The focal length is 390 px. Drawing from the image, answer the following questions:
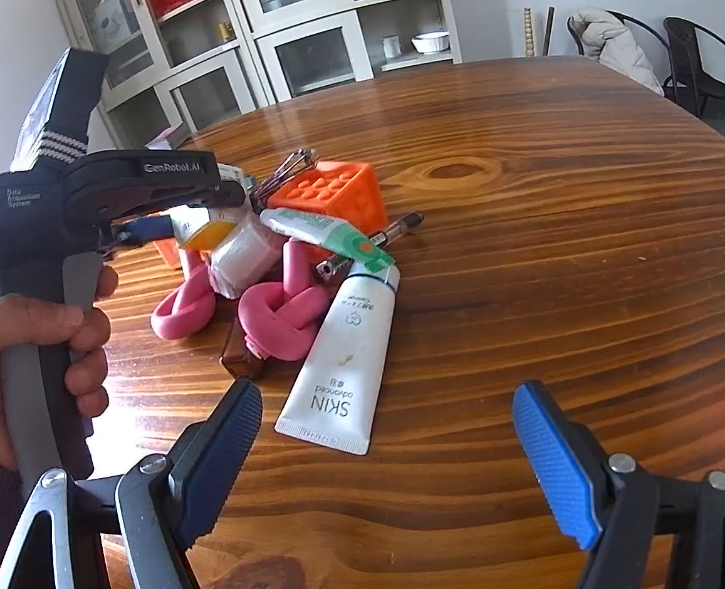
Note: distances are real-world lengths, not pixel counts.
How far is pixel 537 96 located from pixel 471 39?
4.964 ft

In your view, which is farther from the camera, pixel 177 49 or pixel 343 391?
pixel 177 49

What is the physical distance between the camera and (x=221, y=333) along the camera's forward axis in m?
0.237

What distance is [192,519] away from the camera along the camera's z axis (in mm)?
67

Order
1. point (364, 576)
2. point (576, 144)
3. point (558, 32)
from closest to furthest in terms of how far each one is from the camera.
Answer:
point (364, 576) < point (576, 144) < point (558, 32)

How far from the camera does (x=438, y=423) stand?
159mm

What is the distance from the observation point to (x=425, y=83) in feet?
1.772

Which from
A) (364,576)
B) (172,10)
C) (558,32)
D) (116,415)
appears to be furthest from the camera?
(558,32)

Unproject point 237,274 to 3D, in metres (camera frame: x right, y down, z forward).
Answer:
(-0.079, -0.012, 0.237)

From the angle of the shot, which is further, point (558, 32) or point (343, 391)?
point (558, 32)

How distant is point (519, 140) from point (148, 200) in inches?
12.48

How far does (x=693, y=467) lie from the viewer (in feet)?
0.337

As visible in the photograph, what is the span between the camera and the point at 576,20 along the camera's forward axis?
1.218m

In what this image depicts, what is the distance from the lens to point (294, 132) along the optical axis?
500mm

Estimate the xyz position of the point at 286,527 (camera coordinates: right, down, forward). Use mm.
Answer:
(-33, 98, 140)

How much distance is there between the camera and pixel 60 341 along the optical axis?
0.126m

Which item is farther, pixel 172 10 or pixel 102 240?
pixel 172 10

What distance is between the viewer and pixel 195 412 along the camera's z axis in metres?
0.196

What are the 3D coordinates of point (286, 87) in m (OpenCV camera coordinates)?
(-0.323, -0.847, 1.412)

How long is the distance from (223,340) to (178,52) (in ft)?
6.155

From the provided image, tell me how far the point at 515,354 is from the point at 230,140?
578 mm

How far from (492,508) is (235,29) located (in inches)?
65.38

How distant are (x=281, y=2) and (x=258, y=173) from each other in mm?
1312
